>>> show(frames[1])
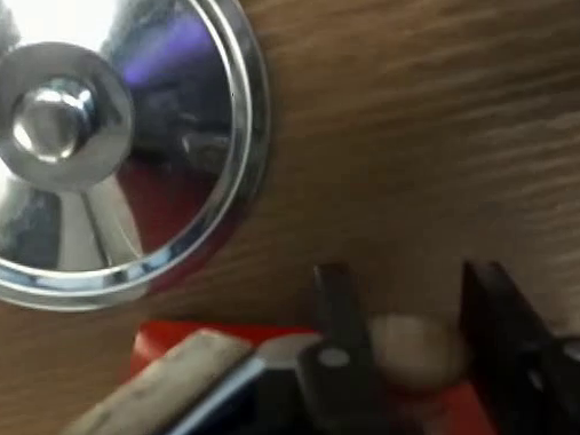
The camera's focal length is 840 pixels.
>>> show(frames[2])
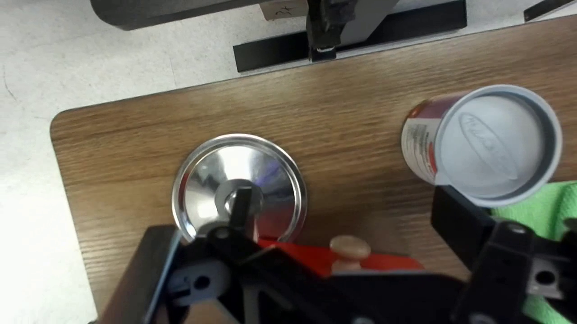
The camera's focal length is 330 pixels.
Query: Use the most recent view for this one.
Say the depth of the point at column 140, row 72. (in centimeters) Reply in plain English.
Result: The depth is 102.3 cm.
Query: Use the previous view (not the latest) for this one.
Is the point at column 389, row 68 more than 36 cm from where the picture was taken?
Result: No.
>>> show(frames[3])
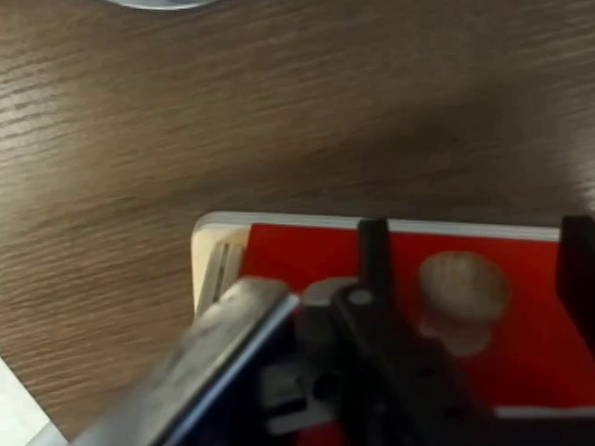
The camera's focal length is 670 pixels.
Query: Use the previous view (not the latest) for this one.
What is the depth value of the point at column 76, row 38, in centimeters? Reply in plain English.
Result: 102.1 cm from the camera.
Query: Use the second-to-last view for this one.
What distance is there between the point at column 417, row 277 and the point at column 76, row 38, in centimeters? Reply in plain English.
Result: About 123.3 cm, straight-line.
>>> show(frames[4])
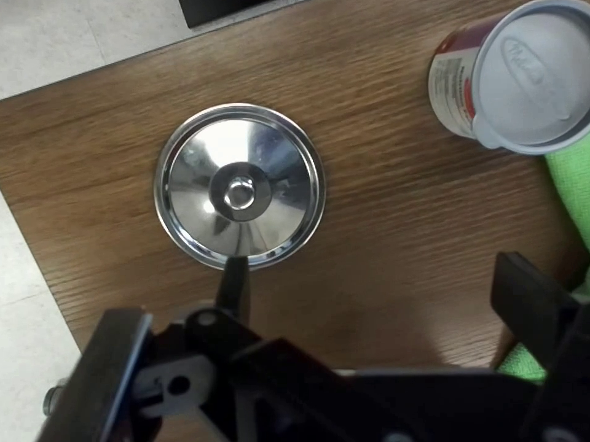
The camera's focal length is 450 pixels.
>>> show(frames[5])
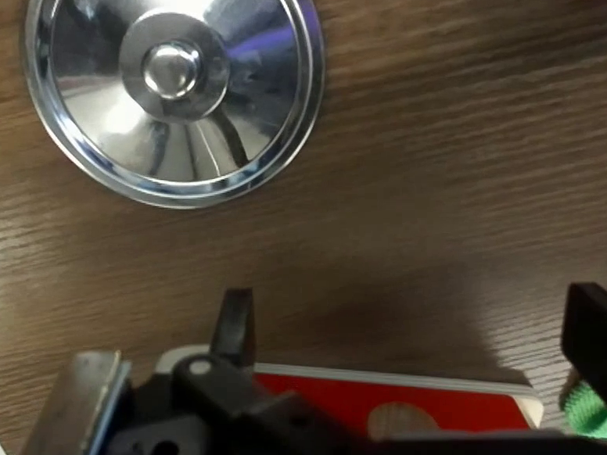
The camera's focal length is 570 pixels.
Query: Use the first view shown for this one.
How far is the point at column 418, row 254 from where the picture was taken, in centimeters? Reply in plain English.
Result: Depth: 21.9 cm.
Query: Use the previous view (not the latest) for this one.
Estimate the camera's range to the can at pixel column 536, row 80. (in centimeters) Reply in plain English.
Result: About 19.4 cm from the camera.
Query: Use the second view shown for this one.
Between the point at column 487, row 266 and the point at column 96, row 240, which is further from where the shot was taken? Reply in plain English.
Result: The point at column 96, row 240 lies farther out.
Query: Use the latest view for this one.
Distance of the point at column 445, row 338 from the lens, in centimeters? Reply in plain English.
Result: Maybe 24.1 cm.
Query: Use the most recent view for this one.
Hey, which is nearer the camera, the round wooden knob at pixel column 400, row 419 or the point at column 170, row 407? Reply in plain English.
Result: The point at column 170, row 407 is the nearer one.
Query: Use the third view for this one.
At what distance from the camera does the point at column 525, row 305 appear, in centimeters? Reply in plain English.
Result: About 19.1 cm from the camera.
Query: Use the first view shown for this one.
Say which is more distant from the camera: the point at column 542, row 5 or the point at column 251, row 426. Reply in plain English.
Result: The point at column 542, row 5 sits farther back.
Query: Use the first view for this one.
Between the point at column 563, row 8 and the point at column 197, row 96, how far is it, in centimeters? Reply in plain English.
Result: Roughly 8.9 cm.
